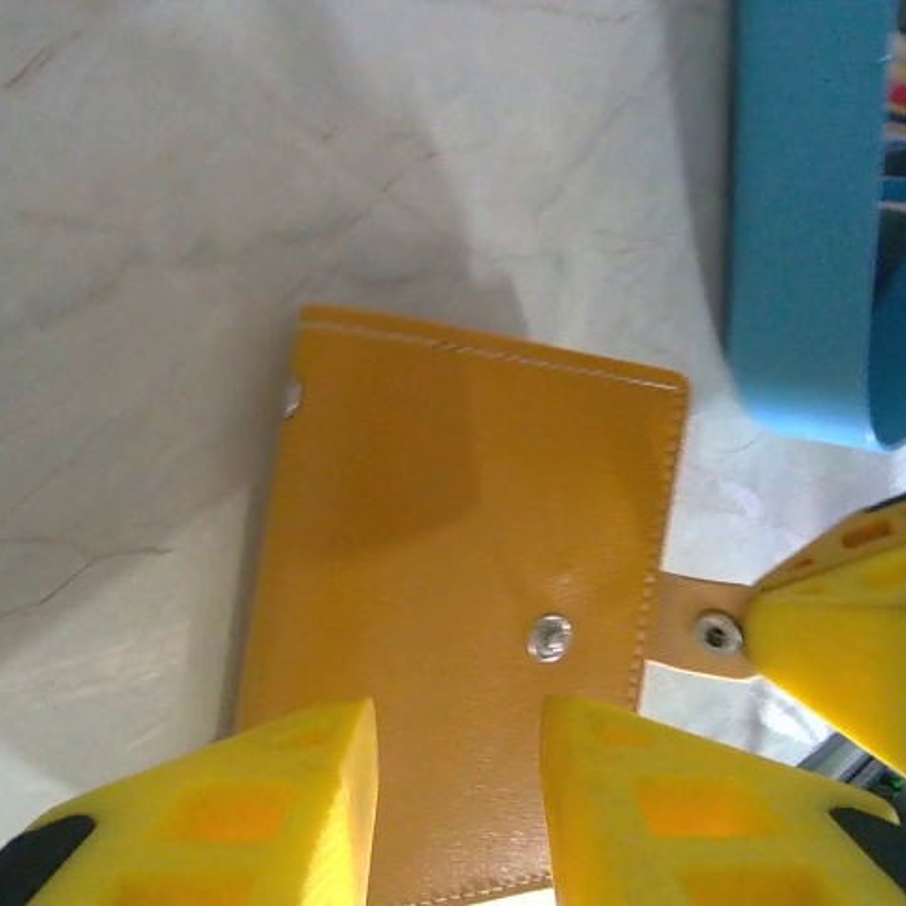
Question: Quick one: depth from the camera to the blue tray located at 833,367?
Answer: Approx. 20.5 centimeters

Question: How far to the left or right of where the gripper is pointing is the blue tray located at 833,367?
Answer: 10.5 centimeters right

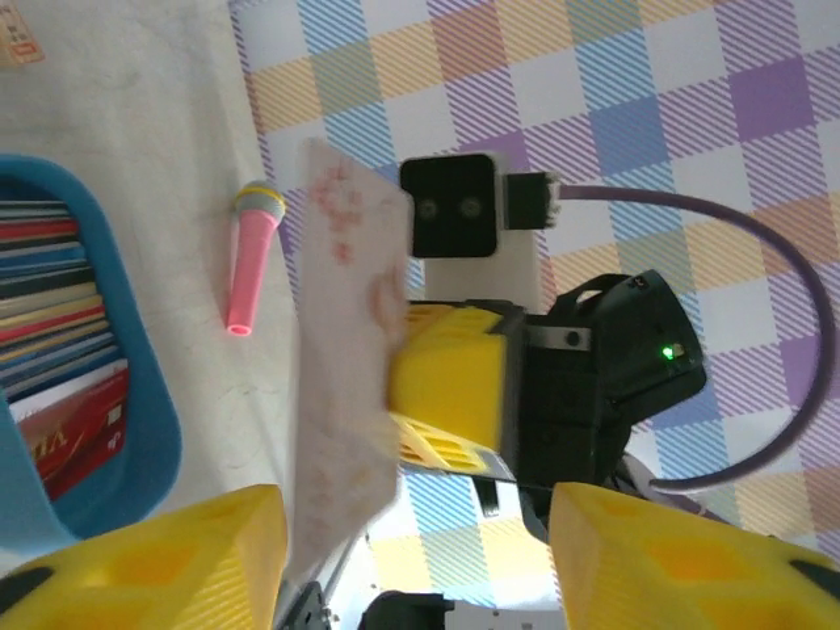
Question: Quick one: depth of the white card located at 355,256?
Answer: Approx. 11.5 centimeters

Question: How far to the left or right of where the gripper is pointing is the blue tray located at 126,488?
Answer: 16.5 centimeters left

